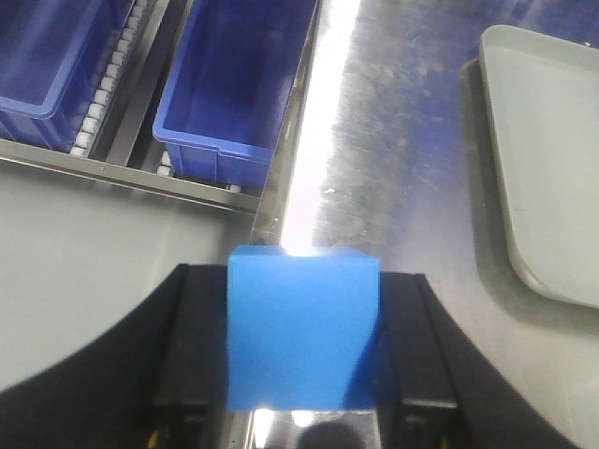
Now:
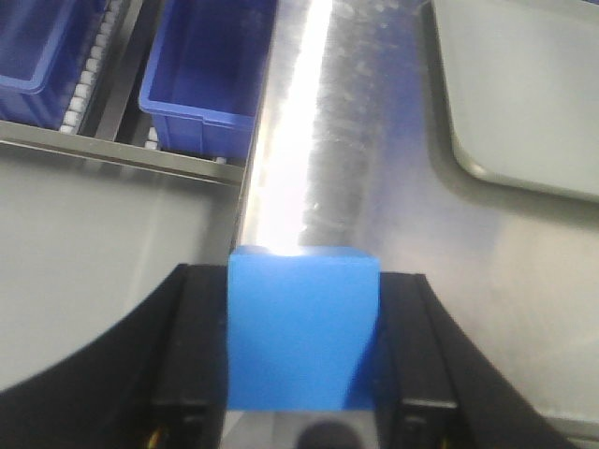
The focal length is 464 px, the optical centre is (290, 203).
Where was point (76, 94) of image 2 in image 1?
[89, 115]
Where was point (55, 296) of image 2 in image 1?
[58, 322]
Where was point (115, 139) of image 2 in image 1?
[127, 164]
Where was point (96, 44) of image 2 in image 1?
[113, 62]
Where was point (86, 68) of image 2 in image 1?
[101, 87]
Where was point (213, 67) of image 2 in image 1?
[231, 91]
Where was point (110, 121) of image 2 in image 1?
[123, 144]
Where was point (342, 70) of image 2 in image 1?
[380, 149]
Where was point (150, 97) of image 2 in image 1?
[164, 126]
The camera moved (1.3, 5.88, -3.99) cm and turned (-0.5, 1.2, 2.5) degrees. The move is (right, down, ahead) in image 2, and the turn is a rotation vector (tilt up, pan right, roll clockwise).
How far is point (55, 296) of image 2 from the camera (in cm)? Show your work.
In image 1: (58, 322)
Lens distortion: small
With the camera's turn undone = (58, 322) rotated by (0.5, -1.2, -2.5) degrees = (52, 329)
Parallax in y = 329 - 296 = 33 px
Pixels from centre = 329 - 203 = 126 px
Depth = (focal length · move down - pixels from centre · move ahead) / parallax = (464 · 5.88 - 126 · (-3.99)) / 33 = (2728.32 - (-502.74)) / 33 = 3231.06 / 33 = 97.9 cm
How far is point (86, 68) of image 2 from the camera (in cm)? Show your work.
In image 1: (101, 87)
Lens distortion: small
With the camera's turn undone = (101, 87) rotated by (0.5, -1.2, -2.5) degrees = (84, 90)
Parallax in y = 90 - 68 = 22 px
Pixels from centre = 90 - 203 = -113 px
Depth = (focal length · move down - pixels from centre · move ahead) / parallax = (464 · 5.88 - (-113) · (-3.99)) / 22 = (2728.32 - 450.87) / 22 = 2277.45 / 22 = 103.5 cm
